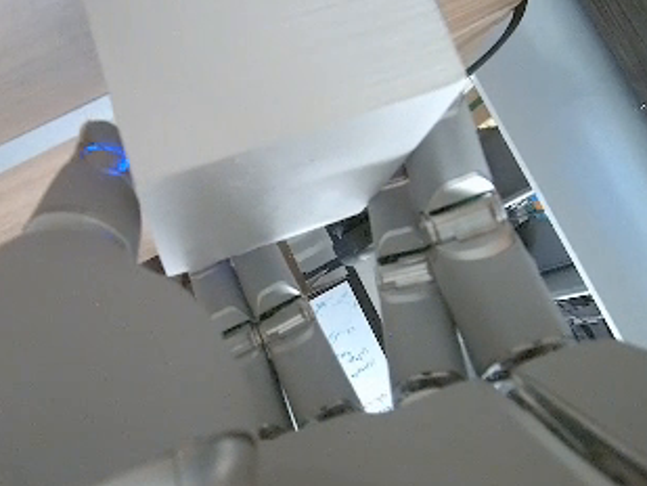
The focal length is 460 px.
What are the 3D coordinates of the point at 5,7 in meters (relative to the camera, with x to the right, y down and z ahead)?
(-0.093, -0.064, 0.125)

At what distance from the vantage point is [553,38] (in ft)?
5.052

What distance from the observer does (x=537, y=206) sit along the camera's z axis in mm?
1696

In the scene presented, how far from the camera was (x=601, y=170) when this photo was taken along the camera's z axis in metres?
1.528

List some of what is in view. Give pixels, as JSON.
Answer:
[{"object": "white cube", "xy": [256, 51]}]

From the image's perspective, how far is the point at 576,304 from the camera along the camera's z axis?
1.711 metres

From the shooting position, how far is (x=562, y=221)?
4.802ft

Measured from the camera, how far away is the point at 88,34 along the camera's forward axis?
0.506 ft

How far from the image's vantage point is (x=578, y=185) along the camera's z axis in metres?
1.503

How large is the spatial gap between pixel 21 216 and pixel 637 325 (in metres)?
1.568

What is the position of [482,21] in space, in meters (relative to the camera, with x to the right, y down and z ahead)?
(0.109, -0.145, 0.393)

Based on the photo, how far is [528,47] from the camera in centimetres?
152.4
